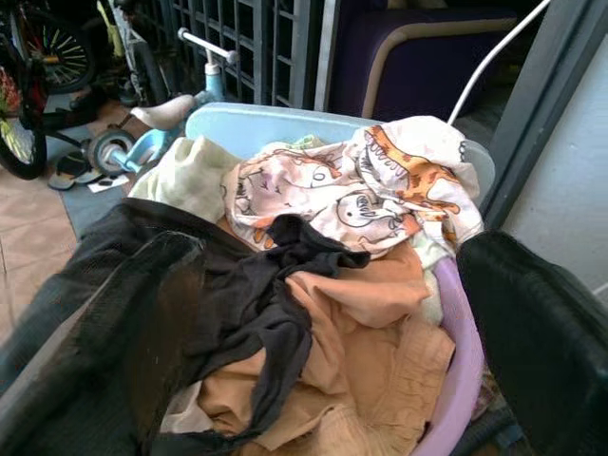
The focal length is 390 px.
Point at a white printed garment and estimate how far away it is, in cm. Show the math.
Location: (359, 189)
Edges: (226, 207), (476, 180)
Span in pixels = √((476 − 226)² + (207 − 180)²) = 251 px
Actual span ≈ 26.2 cm
Depth = focal length × actual span ÷ span in pixels = 390 × 26.2 ÷ 251 = 40.7 cm
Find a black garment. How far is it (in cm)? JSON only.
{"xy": [248, 313], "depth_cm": 30.7}
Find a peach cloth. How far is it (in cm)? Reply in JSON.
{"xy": [366, 391], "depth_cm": 30.1}
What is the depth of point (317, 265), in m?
0.340
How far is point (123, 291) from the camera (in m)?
0.068
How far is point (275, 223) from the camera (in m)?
0.342
